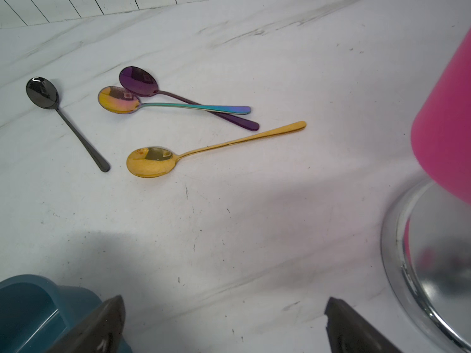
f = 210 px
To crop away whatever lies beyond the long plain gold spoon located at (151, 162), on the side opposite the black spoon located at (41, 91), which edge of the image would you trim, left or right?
right

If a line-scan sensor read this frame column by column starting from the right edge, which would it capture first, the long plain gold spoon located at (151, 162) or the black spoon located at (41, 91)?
the long plain gold spoon

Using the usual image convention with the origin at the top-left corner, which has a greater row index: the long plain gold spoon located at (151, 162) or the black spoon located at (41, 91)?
the long plain gold spoon

